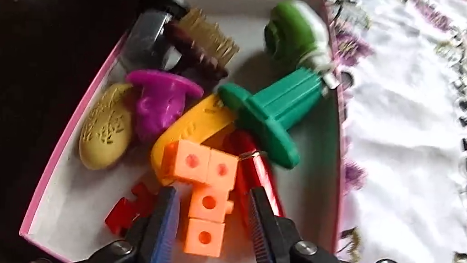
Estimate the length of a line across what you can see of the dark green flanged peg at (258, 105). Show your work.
True size ≈ 6.1 cm
Endpoints: (217, 90), (300, 120)
Apparent size = √((300 − 217)² + (120 − 90)²) = 88 px
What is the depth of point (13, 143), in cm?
23.7
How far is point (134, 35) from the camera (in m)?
0.23
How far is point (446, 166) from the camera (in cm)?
17.4
